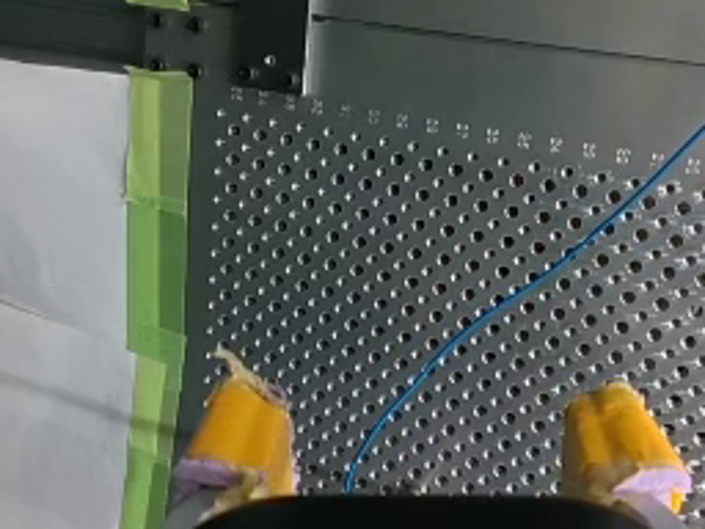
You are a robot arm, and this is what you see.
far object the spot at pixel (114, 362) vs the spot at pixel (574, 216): The spot at pixel (114, 362)
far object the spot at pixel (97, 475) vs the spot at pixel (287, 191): The spot at pixel (97, 475)
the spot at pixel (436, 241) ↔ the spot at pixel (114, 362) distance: 291 millimetres
